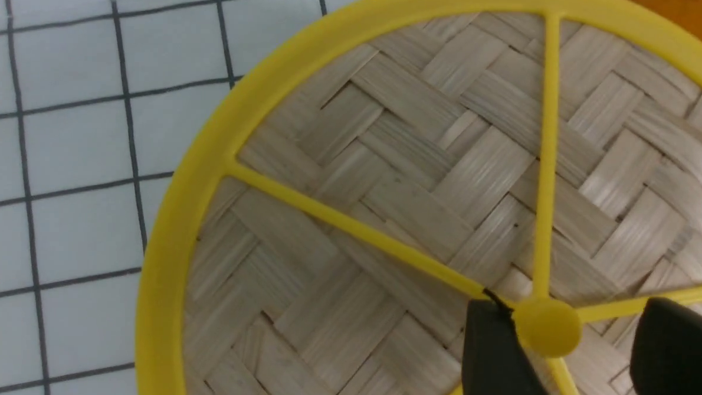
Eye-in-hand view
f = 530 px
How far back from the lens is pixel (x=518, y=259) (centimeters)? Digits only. 13.9
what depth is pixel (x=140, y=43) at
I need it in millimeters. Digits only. 255
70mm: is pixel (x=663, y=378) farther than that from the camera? yes
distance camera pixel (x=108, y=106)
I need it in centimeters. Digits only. 24.9
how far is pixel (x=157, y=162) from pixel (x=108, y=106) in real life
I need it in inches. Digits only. 1.4
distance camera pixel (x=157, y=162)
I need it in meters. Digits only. 0.246
